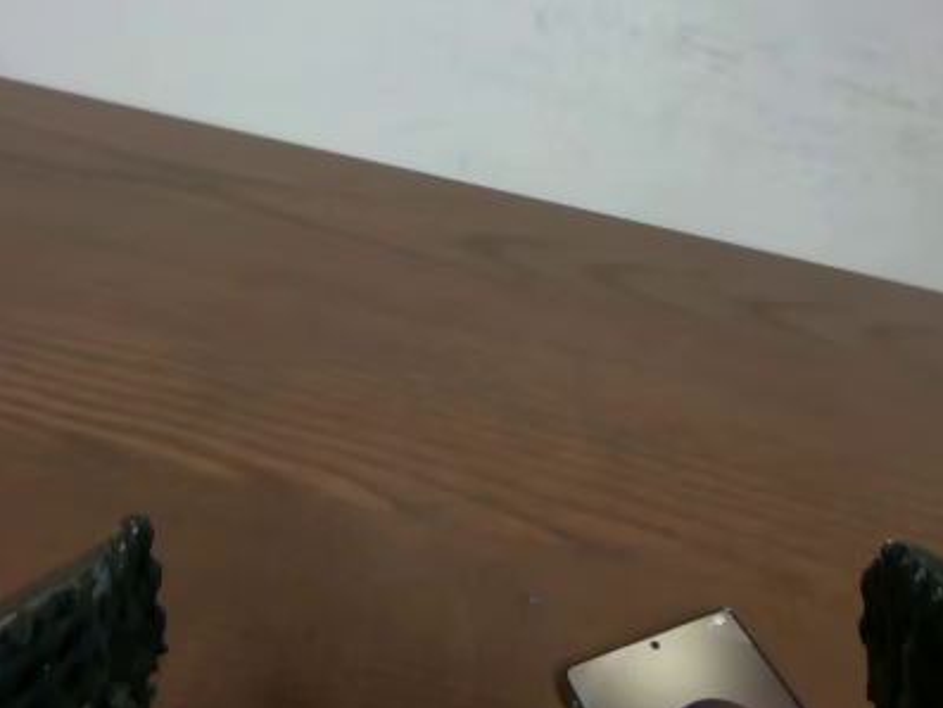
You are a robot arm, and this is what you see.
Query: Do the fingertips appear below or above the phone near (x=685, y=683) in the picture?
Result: Above
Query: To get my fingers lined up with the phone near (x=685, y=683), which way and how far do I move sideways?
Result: Right by 2.1in
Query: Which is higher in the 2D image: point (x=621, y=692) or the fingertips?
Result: The fingertips
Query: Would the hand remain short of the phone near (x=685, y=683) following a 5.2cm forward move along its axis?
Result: Yes
